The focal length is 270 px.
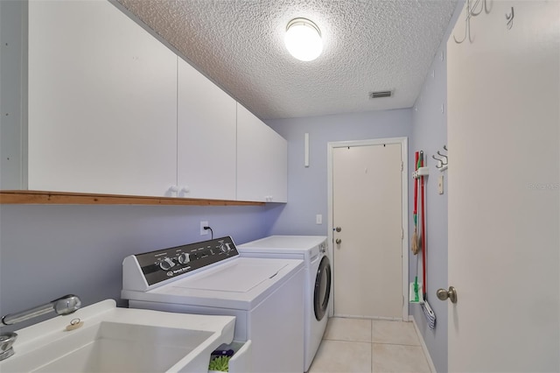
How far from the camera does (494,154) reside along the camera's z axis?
0.71 meters

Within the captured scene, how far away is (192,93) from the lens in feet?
4.96

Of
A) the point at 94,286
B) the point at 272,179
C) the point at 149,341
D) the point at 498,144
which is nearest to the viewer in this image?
the point at 498,144

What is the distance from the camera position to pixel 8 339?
85 cm

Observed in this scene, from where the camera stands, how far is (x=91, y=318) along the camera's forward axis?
44.7 inches

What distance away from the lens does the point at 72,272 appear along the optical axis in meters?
1.20

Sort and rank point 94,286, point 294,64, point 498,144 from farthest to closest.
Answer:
point 294,64 > point 94,286 > point 498,144

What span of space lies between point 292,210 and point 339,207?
0.57 m

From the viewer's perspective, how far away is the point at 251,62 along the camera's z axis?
2049 mm

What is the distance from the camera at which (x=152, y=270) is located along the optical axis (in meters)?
1.37

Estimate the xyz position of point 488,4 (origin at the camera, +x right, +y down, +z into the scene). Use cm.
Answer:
(56, -49, 73)

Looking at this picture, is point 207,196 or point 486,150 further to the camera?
point 207,196

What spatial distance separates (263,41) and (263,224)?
2.12 meters

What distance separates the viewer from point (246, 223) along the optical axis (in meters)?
2.88

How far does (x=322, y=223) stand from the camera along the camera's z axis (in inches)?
128

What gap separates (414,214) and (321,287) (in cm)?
111

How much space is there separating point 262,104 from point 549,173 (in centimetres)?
267

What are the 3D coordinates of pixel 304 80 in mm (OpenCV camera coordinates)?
(206, -909, 2338)

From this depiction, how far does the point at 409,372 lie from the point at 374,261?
1128mm

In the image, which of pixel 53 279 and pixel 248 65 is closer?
pixel 53 279

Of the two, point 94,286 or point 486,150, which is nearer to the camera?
point 486,150

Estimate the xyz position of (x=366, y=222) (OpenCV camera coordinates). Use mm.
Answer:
(989, 417, 3139)

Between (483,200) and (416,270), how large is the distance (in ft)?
7.92
